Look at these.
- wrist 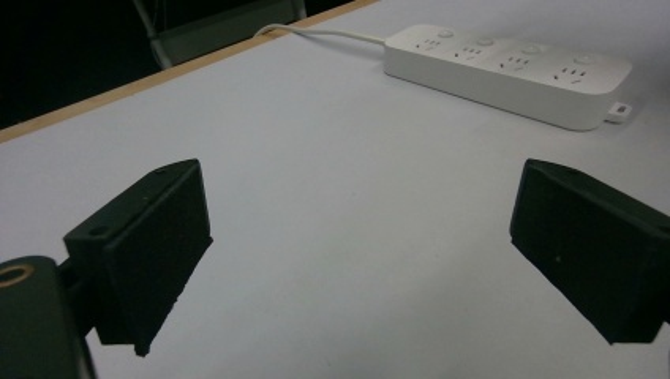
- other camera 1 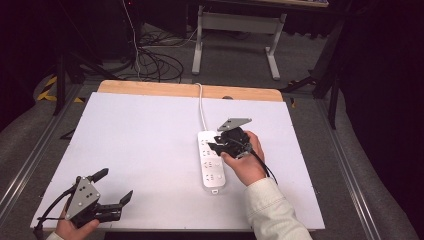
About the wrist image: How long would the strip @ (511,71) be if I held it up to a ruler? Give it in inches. Roughly 7.8 inches
